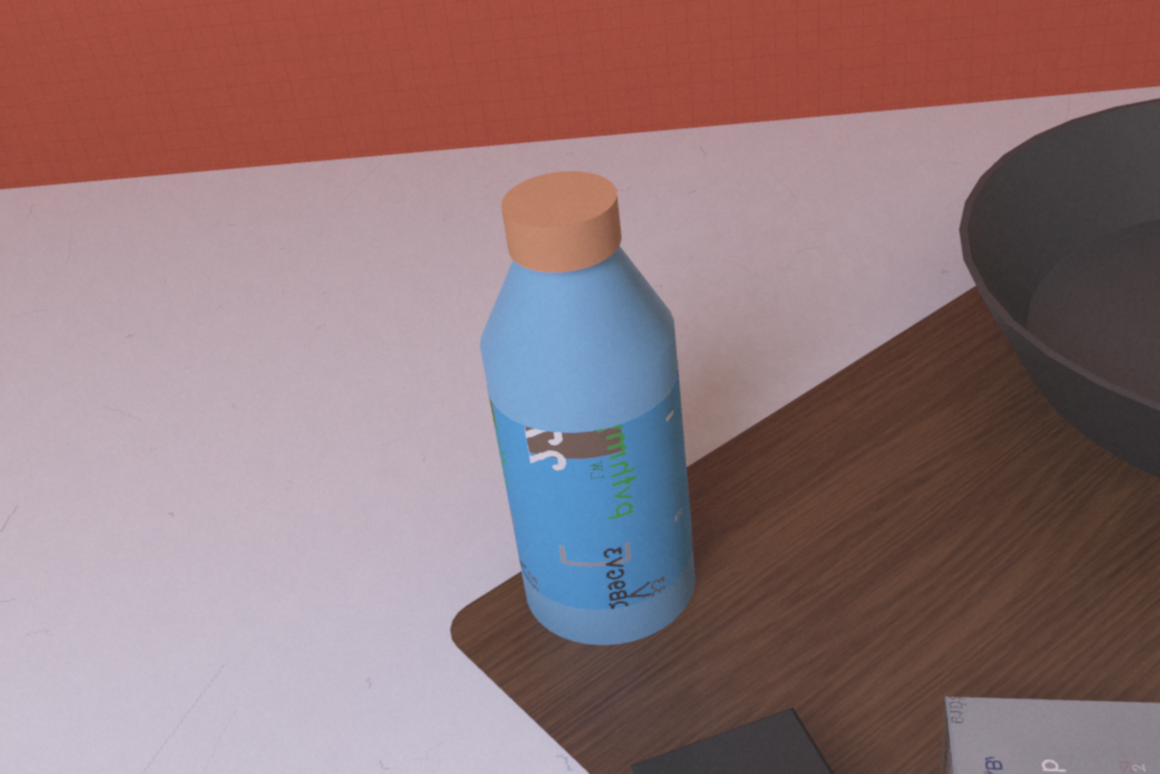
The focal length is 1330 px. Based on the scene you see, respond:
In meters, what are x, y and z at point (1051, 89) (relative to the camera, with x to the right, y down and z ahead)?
(0.307, -0.194, 0.866)

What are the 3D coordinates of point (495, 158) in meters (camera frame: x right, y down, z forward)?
(-0.043, -0.116, 0.677)

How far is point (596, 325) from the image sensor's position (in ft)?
1.12

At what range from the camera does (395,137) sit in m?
0.90

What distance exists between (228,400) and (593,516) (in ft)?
0.71

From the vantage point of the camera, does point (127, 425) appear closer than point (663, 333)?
No

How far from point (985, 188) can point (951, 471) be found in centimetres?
12.6

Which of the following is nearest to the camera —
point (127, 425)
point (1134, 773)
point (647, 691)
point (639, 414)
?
point (1134, 773)

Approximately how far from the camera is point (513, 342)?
1.145 ft

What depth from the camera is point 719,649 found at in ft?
1.29

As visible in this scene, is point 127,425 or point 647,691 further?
point 127,425

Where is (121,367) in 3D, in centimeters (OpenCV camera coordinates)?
(-19.1, -0.8, 55.6)

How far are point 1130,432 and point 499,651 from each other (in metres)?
0.21

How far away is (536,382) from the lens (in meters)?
0.35

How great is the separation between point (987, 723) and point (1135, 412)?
12.6cm

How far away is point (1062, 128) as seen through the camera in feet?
1.77

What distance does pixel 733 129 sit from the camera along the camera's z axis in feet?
2.21

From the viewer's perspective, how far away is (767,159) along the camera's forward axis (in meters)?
0.64

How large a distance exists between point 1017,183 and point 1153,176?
70 mm

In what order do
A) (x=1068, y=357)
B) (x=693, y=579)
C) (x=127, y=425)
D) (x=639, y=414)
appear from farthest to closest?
(x=127, y=425) → (x=1068, y=357) → (x=693, y=579) → (x=639, y=414)

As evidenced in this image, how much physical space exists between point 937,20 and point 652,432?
0.58 m

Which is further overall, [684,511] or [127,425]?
[127,425]

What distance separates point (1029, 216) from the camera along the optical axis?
526mm
